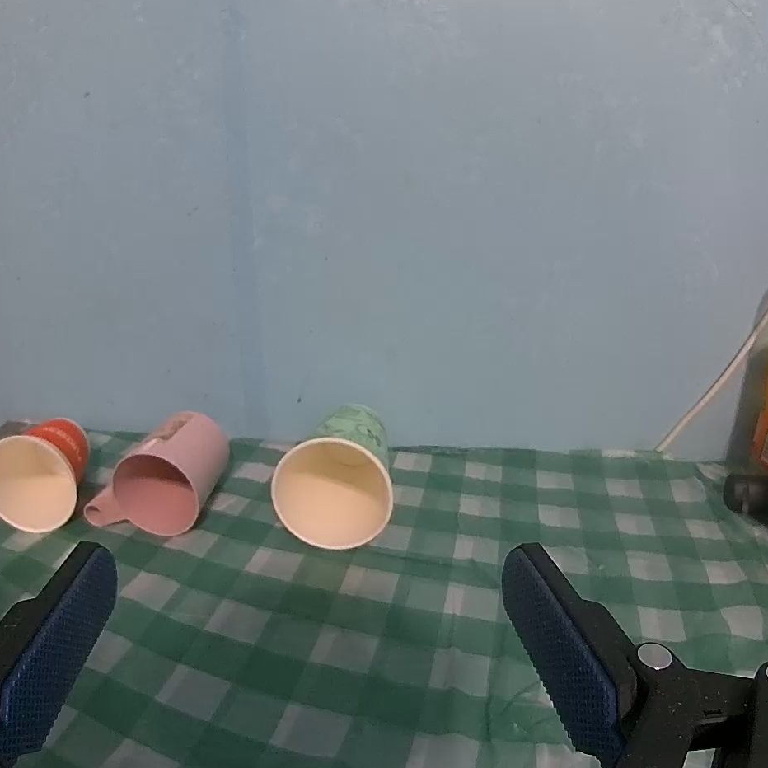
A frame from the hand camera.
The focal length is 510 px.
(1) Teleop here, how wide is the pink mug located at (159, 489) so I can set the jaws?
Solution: 7.3 centimeters wide.
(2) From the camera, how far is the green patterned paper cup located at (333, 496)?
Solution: The depth is 39.9 centimeters.
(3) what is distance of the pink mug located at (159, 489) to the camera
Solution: It's 40.9 centimeters away.
